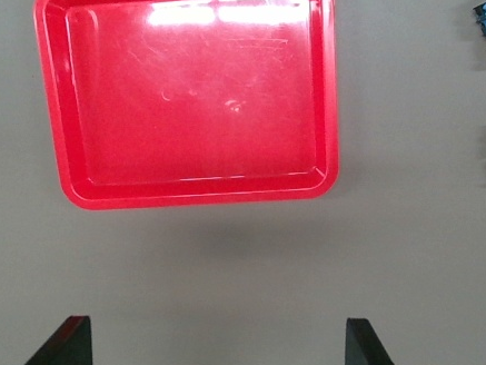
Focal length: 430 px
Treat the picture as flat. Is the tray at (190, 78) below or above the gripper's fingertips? Above
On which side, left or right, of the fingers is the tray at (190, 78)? Left
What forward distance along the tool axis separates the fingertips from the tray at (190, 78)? About 36.2 centimeters
